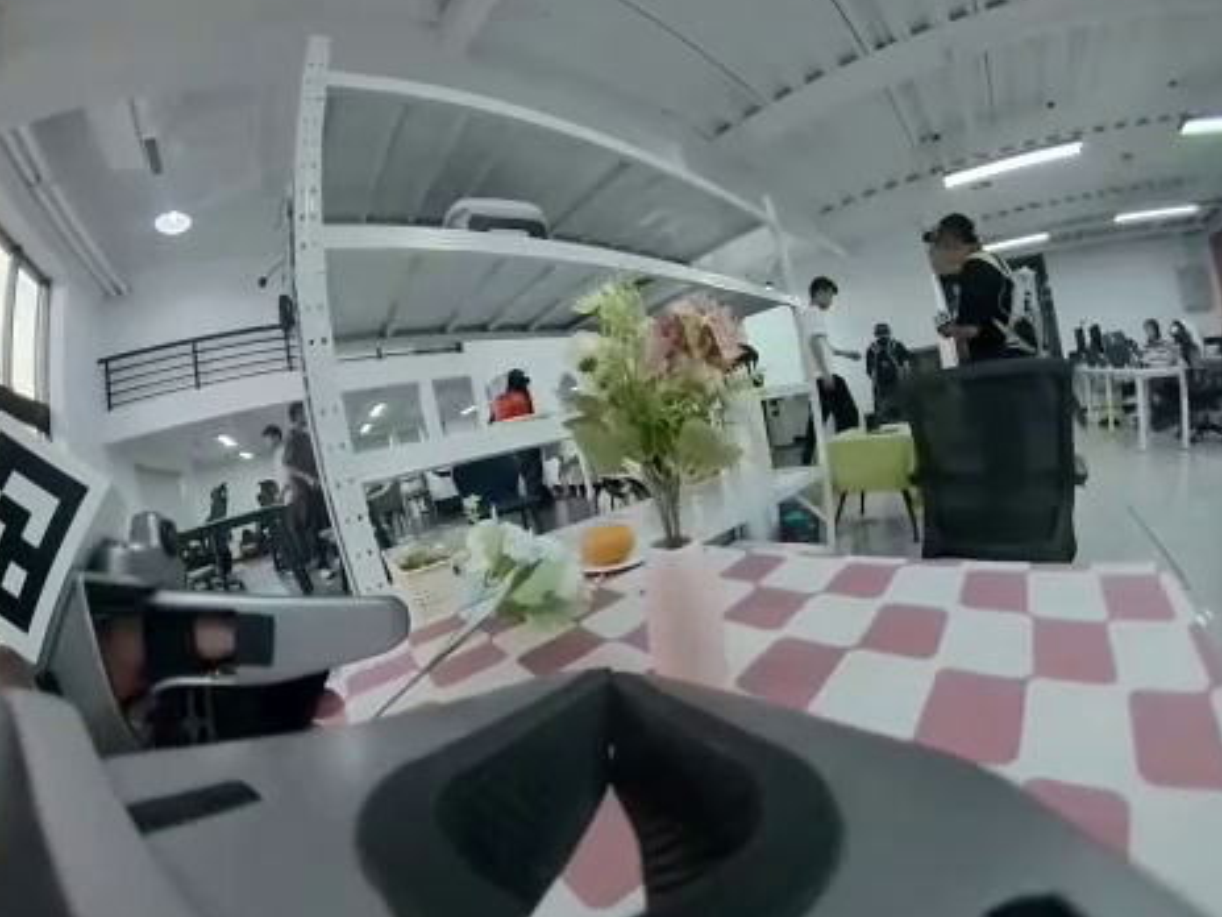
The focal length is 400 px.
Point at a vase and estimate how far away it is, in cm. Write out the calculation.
Location: (683, 612)
Edges: (646, 616), (719, 606)
Size in the image = √((719 - 646)² + (616 - 606)²) = 74 px
True size ≈ 5.2 cm
Depth = focal length · true size / size in the image = 400 · 5.2 / 74 = 28.1 cm
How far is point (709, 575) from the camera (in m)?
0.273
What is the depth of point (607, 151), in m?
1.041
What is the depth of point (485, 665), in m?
0.400
